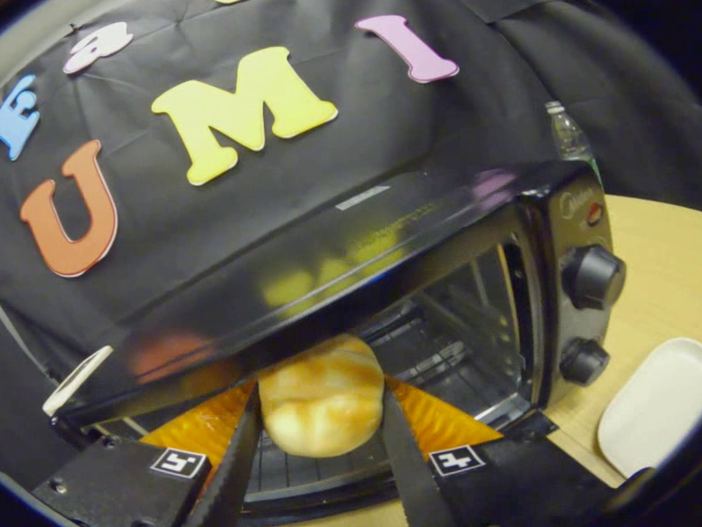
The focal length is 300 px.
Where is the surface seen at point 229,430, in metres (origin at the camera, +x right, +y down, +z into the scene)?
(-0.044, 0.072, 0.085)

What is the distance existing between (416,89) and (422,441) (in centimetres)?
73.6

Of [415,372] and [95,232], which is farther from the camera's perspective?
[95,232]

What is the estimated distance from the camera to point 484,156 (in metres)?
0.631

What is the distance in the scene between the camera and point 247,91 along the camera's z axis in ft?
1.627

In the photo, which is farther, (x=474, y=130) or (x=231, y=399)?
(x=474, y=130)

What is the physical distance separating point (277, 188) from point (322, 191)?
91 mm

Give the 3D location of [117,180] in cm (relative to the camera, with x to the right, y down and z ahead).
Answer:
(-49.8, -21.3, 44.8)

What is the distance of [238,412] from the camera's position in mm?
100

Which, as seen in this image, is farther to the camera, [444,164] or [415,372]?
[444,164]

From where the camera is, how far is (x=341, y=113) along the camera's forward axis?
1.785ft

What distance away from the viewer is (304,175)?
21.82 inches

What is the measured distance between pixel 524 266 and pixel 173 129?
0.661 m

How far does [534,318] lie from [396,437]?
9.5 centimetres

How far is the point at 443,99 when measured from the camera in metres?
0.581

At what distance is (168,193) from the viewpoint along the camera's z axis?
19.33 inches

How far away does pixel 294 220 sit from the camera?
564 mm
